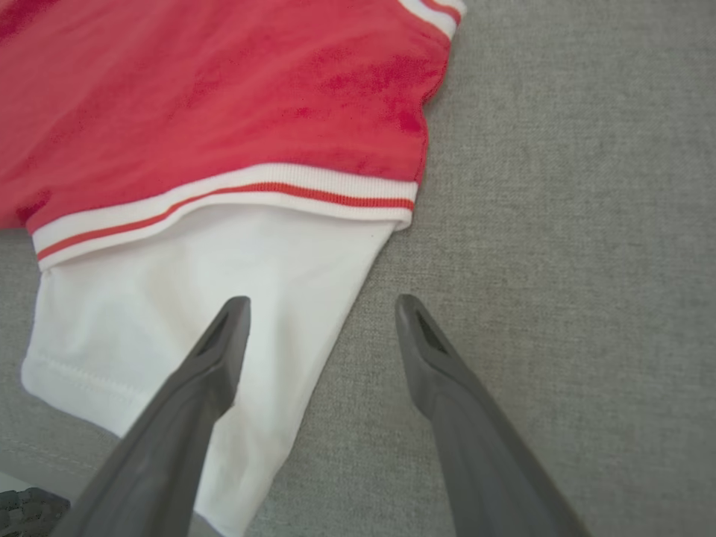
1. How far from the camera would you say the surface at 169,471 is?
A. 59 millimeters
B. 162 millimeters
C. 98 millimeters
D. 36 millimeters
A
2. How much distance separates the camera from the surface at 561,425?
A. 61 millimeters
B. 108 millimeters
B
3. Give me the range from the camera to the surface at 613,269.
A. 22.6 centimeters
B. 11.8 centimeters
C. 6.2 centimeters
B
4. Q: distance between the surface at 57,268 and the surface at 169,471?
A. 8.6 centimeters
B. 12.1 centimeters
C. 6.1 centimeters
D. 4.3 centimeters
B
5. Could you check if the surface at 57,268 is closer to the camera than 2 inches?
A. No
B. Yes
A
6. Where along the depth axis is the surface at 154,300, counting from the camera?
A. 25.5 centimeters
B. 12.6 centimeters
B
